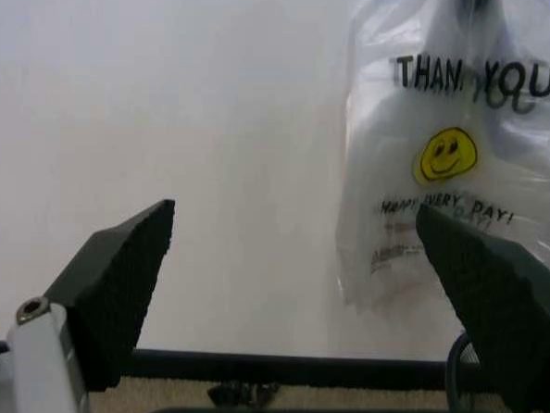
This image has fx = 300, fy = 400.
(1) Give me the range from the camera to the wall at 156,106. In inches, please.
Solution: 17.5 in
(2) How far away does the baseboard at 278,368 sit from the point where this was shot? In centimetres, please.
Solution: 57.2 cm
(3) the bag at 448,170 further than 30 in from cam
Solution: no
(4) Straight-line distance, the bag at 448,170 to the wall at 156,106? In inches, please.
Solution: 17.2 in
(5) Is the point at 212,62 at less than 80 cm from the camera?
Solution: yes
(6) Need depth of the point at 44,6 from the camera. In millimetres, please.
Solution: 405 mm
